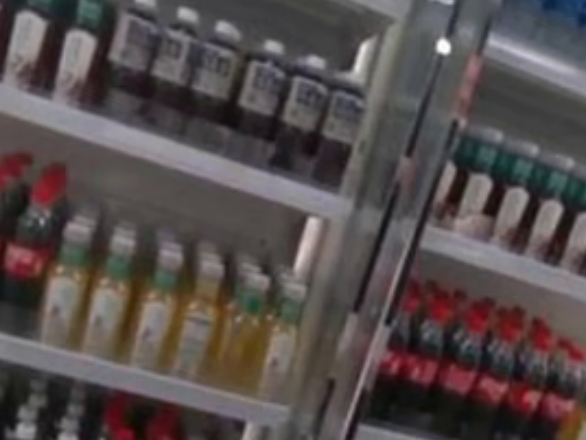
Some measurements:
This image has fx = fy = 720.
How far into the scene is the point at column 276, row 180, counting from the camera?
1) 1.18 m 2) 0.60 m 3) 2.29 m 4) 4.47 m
1)
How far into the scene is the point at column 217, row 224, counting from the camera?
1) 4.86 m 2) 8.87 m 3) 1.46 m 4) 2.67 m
3)
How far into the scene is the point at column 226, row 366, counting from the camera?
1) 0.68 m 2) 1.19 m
2)
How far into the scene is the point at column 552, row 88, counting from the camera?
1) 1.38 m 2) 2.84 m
1)
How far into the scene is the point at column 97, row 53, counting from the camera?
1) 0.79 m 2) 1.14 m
2)
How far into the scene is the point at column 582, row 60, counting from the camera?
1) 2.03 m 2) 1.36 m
2)
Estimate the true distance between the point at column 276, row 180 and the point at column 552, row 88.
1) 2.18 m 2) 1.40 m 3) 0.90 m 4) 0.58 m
4)
